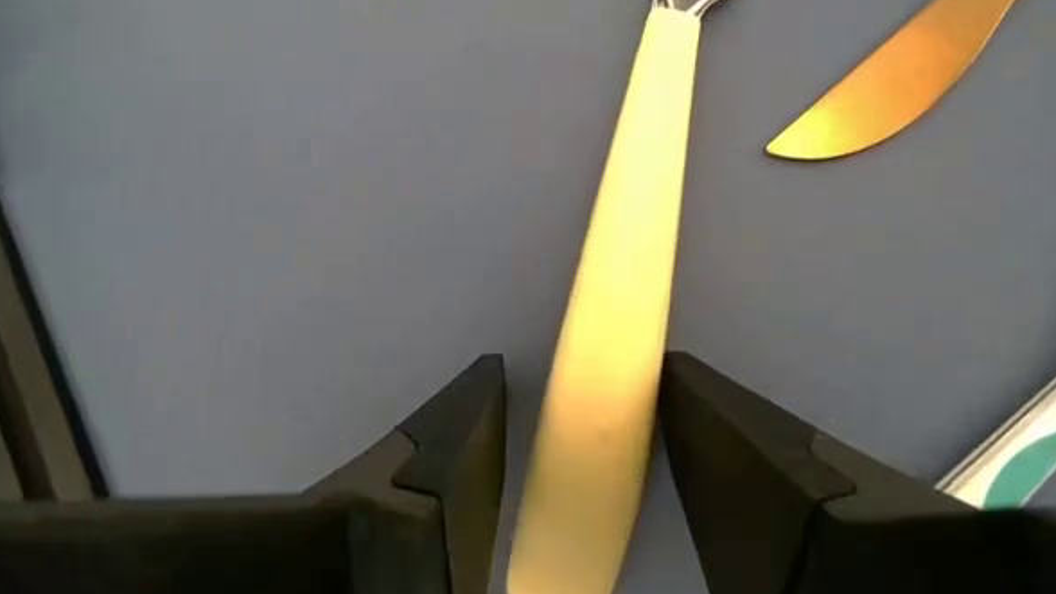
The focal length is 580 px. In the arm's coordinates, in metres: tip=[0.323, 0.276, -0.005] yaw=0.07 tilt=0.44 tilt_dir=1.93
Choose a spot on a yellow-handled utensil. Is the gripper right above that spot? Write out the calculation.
Yellow-handled utensil: pixel (613, 327)
Spot straight below the gripper: (595, 387)
Gap right in the picture ≈ 0.003 m
Gap up in the picture ≈ 0.012 m
Picture right, in the arm's axes = (cos(yaw), sin(yaw)) = (cos(0.07), sin(0.07)) = (0.998, 0.070)
Picture up, in the arm's axes = (-sin(yaw), cos(yaw)) = (-0.070, 0.998)
Move = gap right × picture right + gap up × picture up = 0.003 × (0.998, 0.070) + 0.012 × (-0.070, 0.998) = (0.002, 0.012) m
Goal = tip + move = (0.323, 0.276) + (0.002, 0.012) = (0.325, 0.288) m
Length of the move = √(0.002² + 0.012²) = 0.012 m
Lined up (within 0.02 m)? 0.012 < 0.02, so yes
